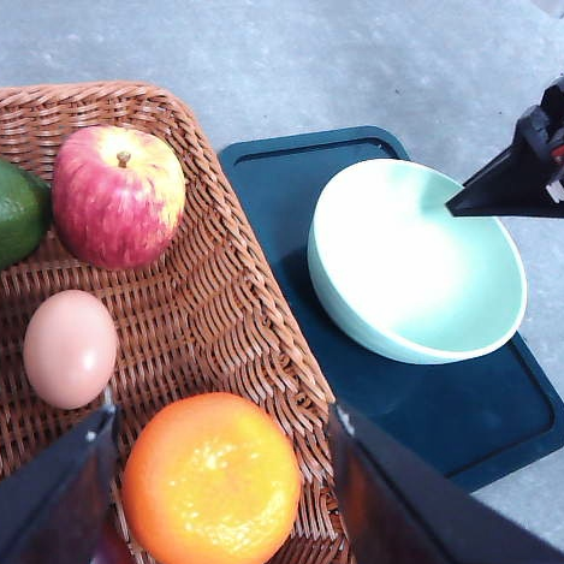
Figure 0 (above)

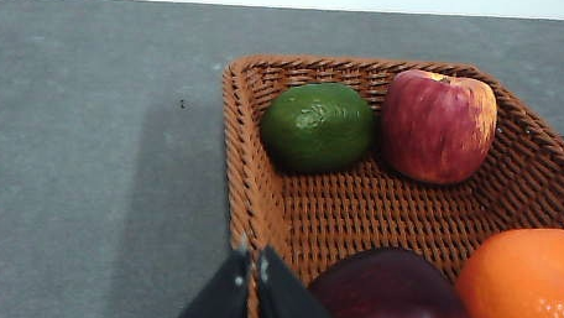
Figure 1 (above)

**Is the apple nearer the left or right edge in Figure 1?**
right

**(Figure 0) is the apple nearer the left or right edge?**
left

